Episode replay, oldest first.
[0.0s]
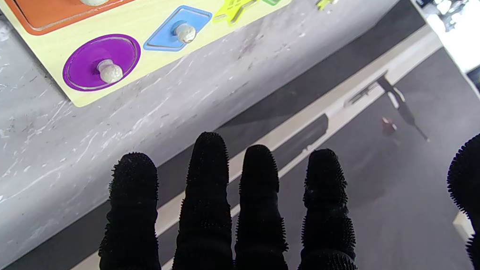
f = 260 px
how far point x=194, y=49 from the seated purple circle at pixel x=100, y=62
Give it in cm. Around 8.3 centimetres.
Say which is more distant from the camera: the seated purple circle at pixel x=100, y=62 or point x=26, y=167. Point x=26, y=167.
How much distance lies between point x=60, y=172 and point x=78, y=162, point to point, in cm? Around 1.8 centimetres.
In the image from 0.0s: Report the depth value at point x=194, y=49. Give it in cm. Around 22.9 centimetres.
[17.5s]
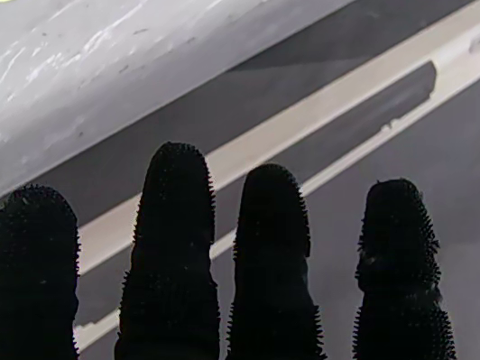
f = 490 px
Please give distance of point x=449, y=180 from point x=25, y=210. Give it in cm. Around 62.8 centimetres.
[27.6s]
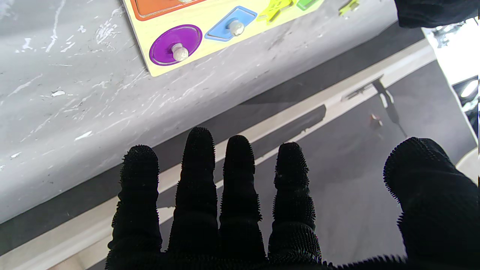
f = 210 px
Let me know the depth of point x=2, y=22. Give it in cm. Around 9.2 centimetres.
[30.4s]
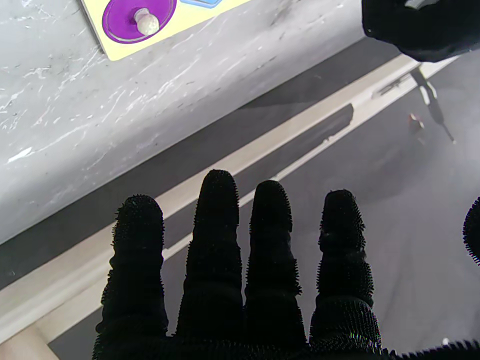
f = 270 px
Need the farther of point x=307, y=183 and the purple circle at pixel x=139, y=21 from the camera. Point x=307, y=183.
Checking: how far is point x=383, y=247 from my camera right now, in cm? Around 63.4 centimetres.
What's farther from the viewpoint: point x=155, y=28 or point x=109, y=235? Point x=109, y=235.
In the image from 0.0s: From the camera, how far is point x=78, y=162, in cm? Around 27.0 centimetres.
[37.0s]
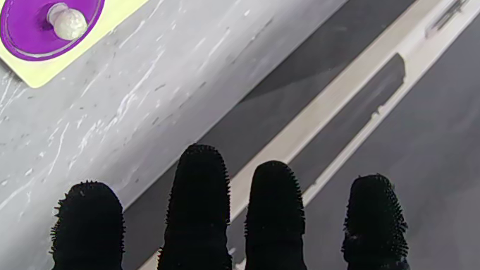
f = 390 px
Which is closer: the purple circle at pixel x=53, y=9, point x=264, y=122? The purple circle at pixel x=53, y=9.
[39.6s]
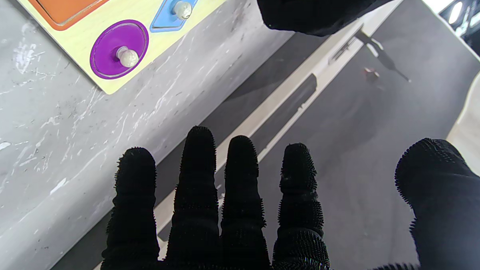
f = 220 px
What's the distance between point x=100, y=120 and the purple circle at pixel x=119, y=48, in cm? Around 8.1 centimetres.
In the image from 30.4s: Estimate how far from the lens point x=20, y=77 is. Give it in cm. Around 17.1 centimetres.
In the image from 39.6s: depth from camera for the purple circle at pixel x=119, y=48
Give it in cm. Around 15.5 centimetres.
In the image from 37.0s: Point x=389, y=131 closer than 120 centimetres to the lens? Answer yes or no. Yes.
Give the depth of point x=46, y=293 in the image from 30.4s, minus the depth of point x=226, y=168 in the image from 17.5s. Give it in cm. -13.5 centimetres.
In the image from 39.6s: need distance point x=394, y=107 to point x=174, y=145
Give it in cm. Around 68.4 centimetres.
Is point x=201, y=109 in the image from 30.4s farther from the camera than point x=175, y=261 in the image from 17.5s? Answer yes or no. Yes.
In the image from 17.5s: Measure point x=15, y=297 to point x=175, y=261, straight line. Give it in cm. Around 3.0 centimetres.
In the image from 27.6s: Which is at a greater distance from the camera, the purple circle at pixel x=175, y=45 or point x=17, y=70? The purple circle at pixel x=175, y=45.
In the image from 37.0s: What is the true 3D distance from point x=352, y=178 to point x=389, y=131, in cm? Around 10.4 centimetres.
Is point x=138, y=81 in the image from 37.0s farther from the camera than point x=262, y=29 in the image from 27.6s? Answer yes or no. Yes.
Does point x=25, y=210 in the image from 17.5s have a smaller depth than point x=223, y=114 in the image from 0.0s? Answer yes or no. Yes.
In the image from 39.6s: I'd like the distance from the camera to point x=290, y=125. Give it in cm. Around 59.2 centimetres.
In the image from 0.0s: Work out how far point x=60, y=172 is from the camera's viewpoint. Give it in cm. Around 26.1 centimetres.
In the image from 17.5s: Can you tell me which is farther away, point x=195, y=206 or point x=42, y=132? Point x=42, y=132.
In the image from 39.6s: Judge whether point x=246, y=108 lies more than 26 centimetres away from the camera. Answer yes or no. Yes.
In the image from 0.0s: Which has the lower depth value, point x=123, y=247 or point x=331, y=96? Point x=123, y=247.
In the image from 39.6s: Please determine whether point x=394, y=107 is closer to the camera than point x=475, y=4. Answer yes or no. Yes.
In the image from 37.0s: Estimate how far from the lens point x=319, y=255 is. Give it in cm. Around 52.2 centimetres.
